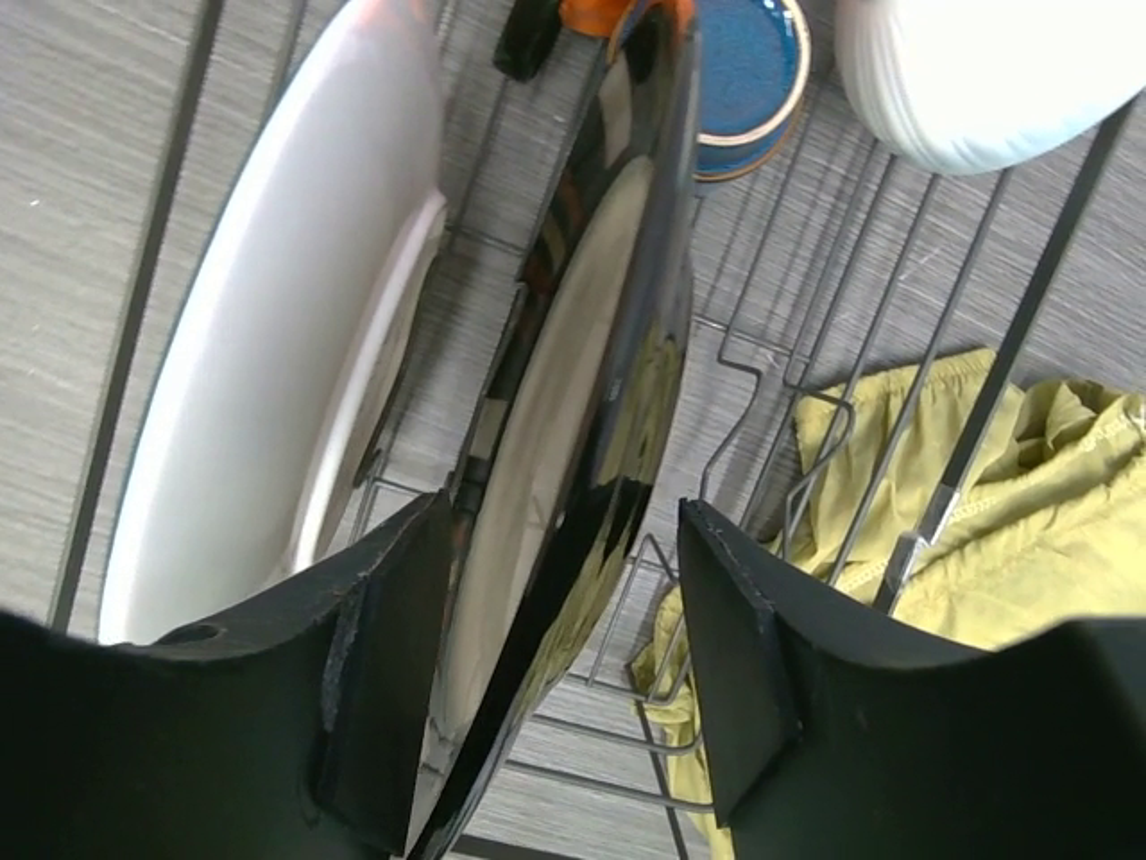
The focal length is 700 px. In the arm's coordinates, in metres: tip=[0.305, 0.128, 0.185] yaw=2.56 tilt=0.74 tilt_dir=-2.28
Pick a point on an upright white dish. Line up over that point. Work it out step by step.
Upright white dish: pixel (271, 359)
Spot straight below the gripper: (524, 414)
Gap right in the picture ≈ -0.053 m
Gap up in the picture ≈ 0.033 m
Picture right, in the arm's axes = (cos(yaw), sin(yaw)) = (cos(2.56), sin(2.56)) = (-0.836, 0.549)
Picture up, in the arm's axes = (-sin(yaw), cos(yaw)) = (-0.549, -0.836)
Move = gap right · picture right + gap up · picture up = -0.053 · (-0.836, 0.549) + 0.033 · (-0.549, -0.836) = (0.026, -0.057) m
Goal = tip + move = (0.305, 0.128) + (0.026, -0.057) = (0.331, 0.071) m
Distance to move = √(0.026² + (-0.057)²) = 0.063 m
Already lined up (within 0.02 m)? 0.063 ≥ 0.02, so no
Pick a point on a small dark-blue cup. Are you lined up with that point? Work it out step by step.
Small dark-blue cup: pixel (744, 74)
Spot straight below the gripper: (524, 414)
Gap right in the picture ≈ 0.057 m
Gap up in the picture ≈ 0.112 m
Picture right, in the arm's axes = (cos(yaw), sin(yaw)) = (cos(2.56), sin(2.56)) = (-0.836, 0.549)
Picture up, in the arm's axes = (-sin(yaw), cos(yaw)) = (-0.549, -0.836)
Move = gap right · picture right + gap up · picture up = 0.057 · (-0.836, 0.549) + 0.112 · (-0.549, -0.836) = (-0.109, -0.062) m
Goal = tip + move = (0.305, 0.128) + (-0.109, -0.062) = (0.196, 0.066) m
Distance to move = √((-0.109)² + (-0.062)²) = 0.125 m
Lined up (within 0.02 m)? 0.125 ≥ 0.02, so no
